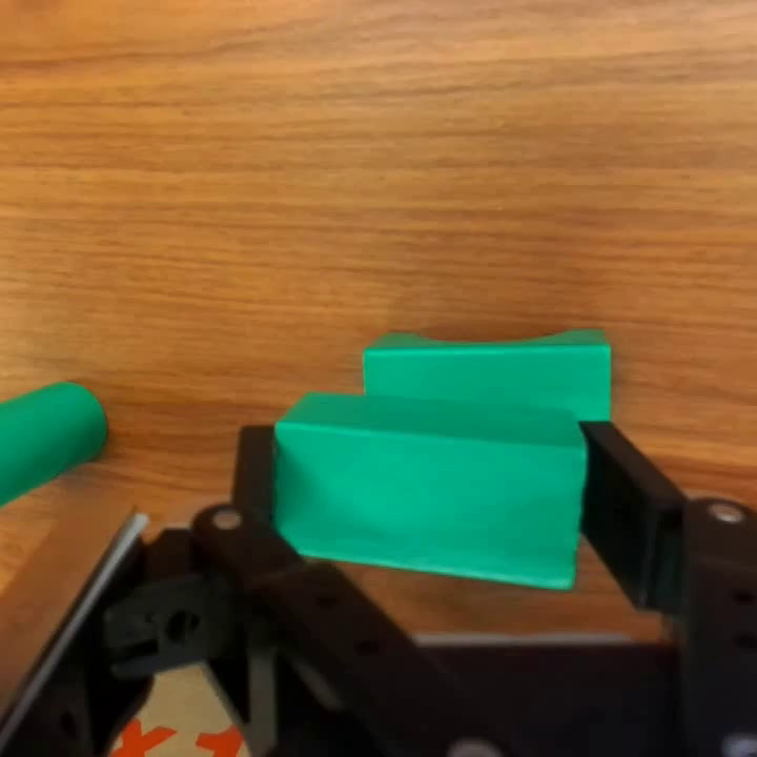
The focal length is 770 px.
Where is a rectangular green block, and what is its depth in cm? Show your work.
Location: (426, 485)
Edges: (417, 569), (436, 401)
Apparent size = sqrt((436 - 417)^2 + (569 - 401)^2) = 169 px
Real size: about 3.9 cm
Distance = focal length * real size / apparent size = 770 * 3.9 / 169 = 17.8 cm
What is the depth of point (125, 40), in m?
0.25
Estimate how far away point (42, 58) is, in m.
0.26
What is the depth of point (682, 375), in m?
0.23
